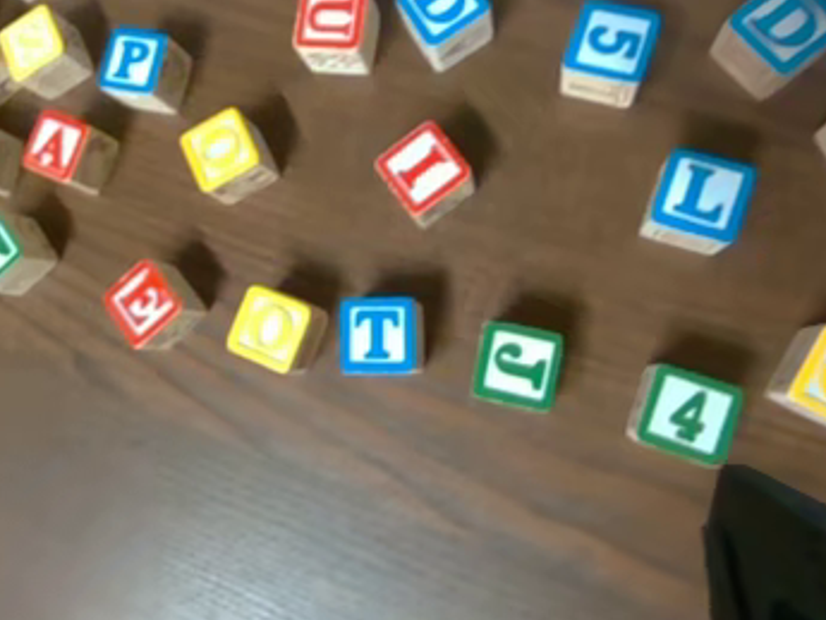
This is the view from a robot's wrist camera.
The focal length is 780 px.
Does the cube at (x=606, y=58) lie to the left of the gripper?
No.

With a forward move of 20 inches, do the fingertips end up short of where they'd be level with the cube at (x=606, y=58)?
No.

